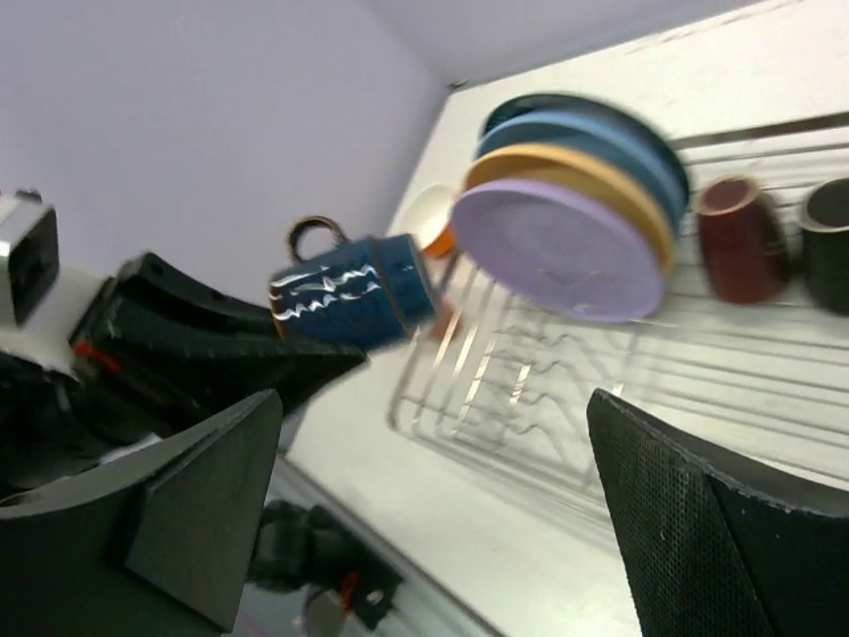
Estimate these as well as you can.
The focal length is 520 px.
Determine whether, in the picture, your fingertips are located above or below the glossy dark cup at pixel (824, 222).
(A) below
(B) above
(A)
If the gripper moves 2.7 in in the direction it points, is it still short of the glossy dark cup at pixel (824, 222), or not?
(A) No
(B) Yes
(B)
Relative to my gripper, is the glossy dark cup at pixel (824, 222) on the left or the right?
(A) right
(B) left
(A)
